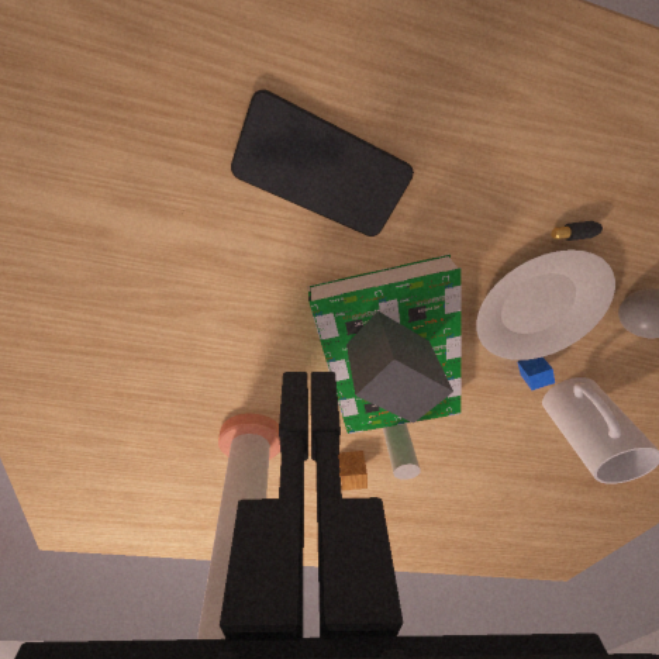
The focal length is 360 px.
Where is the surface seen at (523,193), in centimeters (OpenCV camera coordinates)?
(17.7, -12.6, 33.5)

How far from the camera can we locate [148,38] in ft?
0.789

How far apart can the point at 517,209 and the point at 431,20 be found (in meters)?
0.176

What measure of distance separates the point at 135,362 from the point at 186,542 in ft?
1.563

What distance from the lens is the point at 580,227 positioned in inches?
13.60

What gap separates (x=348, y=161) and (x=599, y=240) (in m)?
0.270

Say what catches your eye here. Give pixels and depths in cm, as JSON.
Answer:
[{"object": "phone", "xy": [318, 165], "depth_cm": 29.6}, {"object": "block", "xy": [396, 369], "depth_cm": 31.6}, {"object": "cube", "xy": [537, 372], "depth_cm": 44.5}, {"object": "book", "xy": [406, 303], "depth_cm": 36.3}, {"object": "plate", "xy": [545, 304], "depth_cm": 41.1}, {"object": "cylinder", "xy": [402, 452], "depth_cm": 44.9}]

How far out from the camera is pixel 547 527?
76.1cm

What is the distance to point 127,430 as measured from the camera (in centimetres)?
49.4

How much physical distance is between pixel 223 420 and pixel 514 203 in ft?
1.421

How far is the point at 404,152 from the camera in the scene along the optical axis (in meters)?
0.304

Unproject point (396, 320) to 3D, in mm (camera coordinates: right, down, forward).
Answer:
(68, -11, 375)

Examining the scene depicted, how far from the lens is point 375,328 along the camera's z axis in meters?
0.355

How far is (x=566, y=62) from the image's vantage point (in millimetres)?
275

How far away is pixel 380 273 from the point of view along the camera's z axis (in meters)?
0.368
